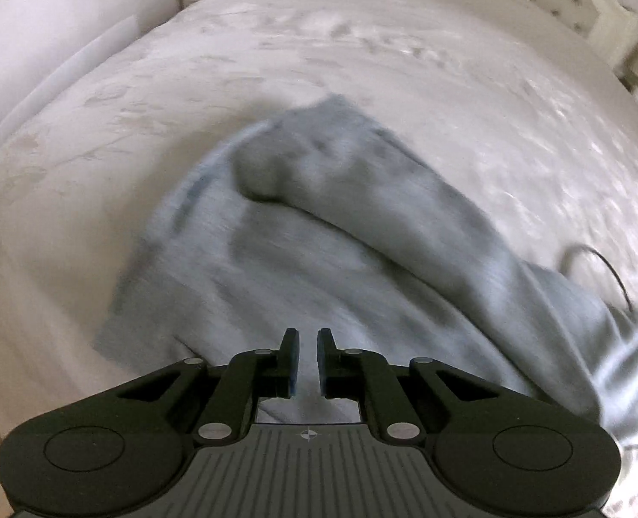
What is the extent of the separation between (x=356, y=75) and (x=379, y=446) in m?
0.444

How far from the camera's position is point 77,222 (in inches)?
8.39

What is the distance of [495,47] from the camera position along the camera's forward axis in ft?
1.922

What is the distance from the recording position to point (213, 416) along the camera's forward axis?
0.206 ft

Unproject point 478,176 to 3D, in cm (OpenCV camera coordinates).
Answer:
(18.5, -9.7, 32.7)

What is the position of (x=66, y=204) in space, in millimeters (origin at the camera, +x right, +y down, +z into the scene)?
(-226, -52, 217)

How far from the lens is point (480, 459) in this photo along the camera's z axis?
0.047 metres

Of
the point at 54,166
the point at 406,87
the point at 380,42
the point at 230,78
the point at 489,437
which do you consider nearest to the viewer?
the point at 489,437

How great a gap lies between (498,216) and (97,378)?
1.280 ft

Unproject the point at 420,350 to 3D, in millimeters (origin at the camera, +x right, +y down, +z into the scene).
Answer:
(69, 62, 201)

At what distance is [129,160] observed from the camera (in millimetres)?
257

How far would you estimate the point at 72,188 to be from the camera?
8.85 inches

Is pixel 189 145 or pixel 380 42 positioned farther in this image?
pixel 380 42

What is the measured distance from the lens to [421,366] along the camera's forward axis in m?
0.089

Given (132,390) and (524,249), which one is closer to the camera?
(132,390)

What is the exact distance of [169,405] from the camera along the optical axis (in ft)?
0.208

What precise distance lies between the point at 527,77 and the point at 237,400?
0.823 m

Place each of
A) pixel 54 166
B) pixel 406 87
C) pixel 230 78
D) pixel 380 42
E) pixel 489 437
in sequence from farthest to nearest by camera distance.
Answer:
pixel 380 42 → pixel 406 87 → pixel 230 78 → pixel 54 166 → pixel 489 437

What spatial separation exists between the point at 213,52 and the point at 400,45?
0.331m

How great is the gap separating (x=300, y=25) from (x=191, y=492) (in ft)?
2.028

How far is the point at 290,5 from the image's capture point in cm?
50.7

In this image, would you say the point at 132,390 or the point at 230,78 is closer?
the point at 132,390

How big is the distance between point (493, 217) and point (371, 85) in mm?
234
